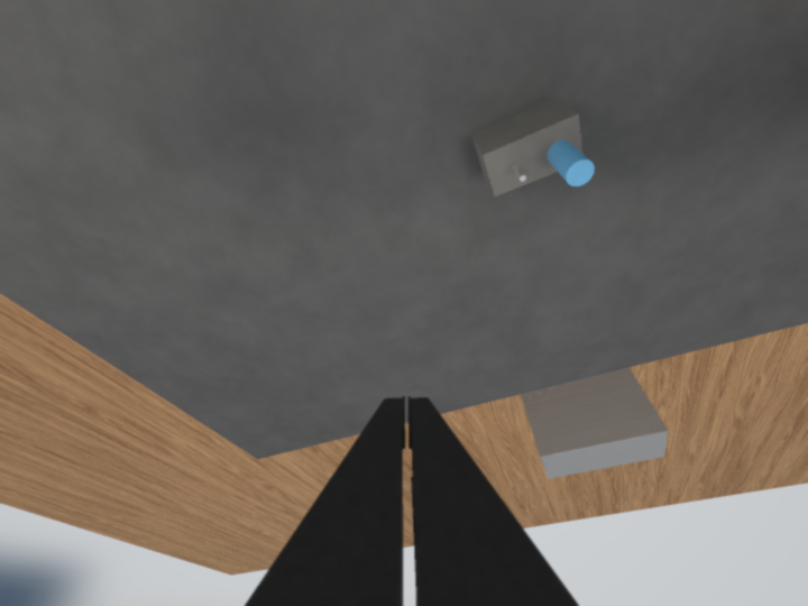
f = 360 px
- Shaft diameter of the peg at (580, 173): 2.0 centimetres
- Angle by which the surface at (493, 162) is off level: 0°
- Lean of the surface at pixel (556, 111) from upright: 0°
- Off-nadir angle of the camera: 42°
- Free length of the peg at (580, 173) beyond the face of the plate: 4.2 centimetres
